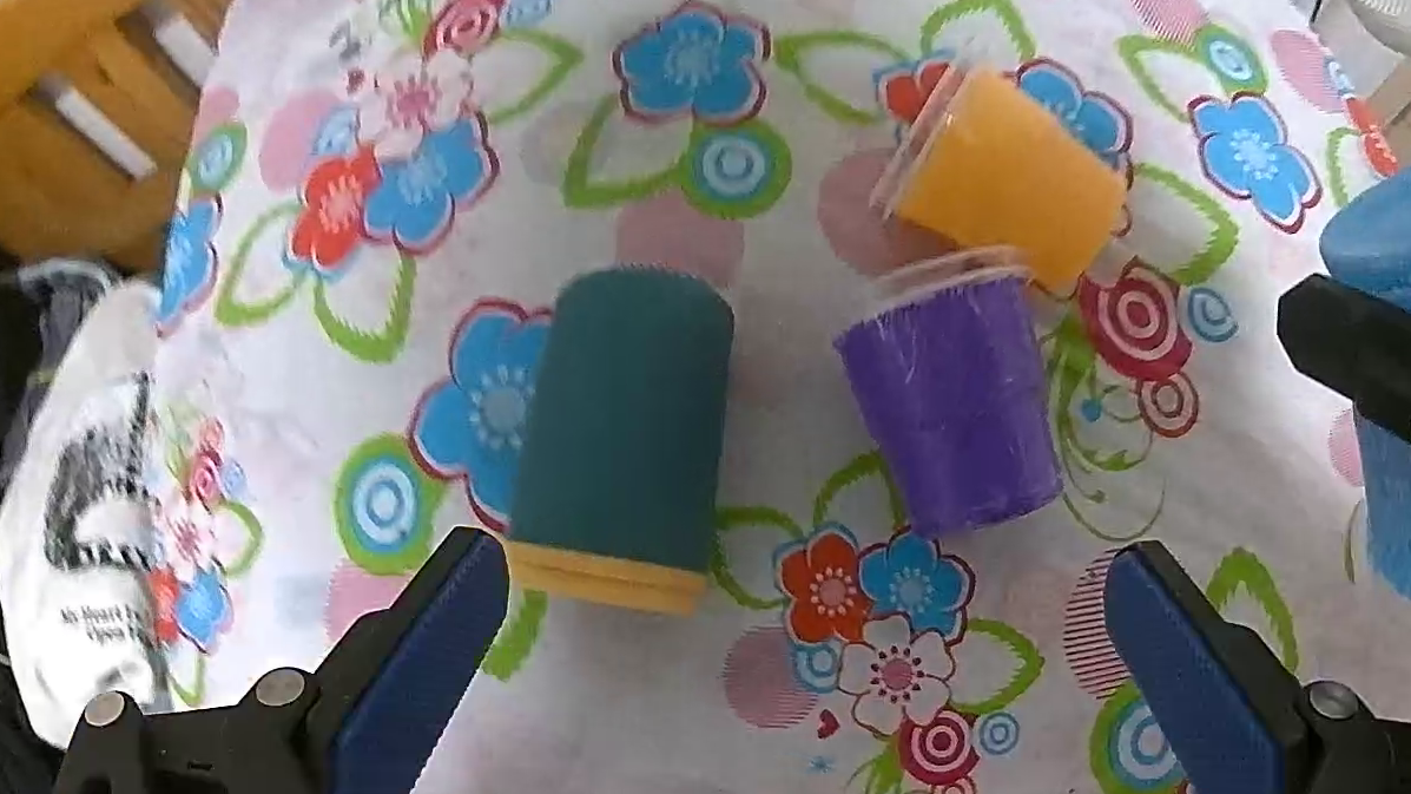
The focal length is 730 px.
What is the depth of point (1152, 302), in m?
0.288
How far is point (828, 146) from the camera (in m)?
0.313
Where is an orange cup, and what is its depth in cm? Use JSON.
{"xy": [987, 166], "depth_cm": 24.1}
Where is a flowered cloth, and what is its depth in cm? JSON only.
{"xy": [889, 785], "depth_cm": 22.2}
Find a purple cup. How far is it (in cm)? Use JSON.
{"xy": [942, 363], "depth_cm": 21.2}
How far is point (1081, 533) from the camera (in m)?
0.254
